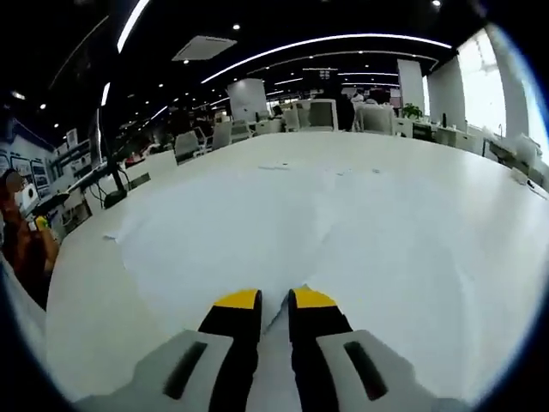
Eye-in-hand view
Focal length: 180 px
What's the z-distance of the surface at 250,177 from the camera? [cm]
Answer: ~36.1 cm
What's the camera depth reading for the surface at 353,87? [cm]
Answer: ~462.4 cm
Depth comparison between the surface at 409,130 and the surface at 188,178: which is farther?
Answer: the surface at 409,130
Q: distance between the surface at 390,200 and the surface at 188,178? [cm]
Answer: ~46.6 cm
